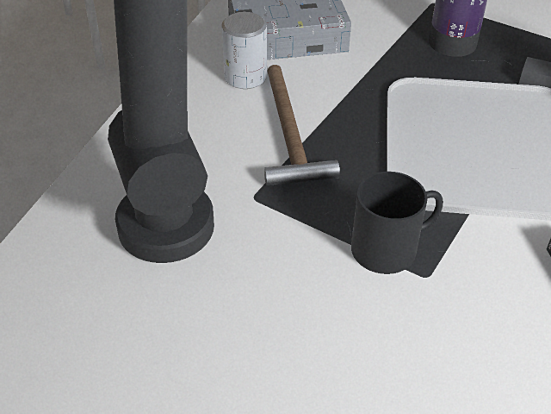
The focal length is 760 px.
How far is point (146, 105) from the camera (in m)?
0.879
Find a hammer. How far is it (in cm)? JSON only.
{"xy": [294, 142], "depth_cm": 117.1}
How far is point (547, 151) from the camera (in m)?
1.195
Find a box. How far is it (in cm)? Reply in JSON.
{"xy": [300, 26], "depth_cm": 133.2}
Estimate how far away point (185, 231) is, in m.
1.029
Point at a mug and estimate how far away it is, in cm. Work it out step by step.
Location: (390, 235)
Endpoints: (362, 266), (412, 177)
Size in pixels = √((412 − 362)² + (266 − 177)²) = 102 px
True size ≈ 13.6 cm
Depth = focal length × true size / size in pixels = 760 × 13.6 / 102 = 101.3 cm
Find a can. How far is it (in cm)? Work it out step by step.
Location: (244, 50)
Endpoints: (244, 12), (244, 88)
Size in pixels = 88 − 12 = 76 px
True size ≈ 12.5 cm
Depth = focal length × true size / size in pixels = 760 × 12.5 / 76 = 125.0 cm
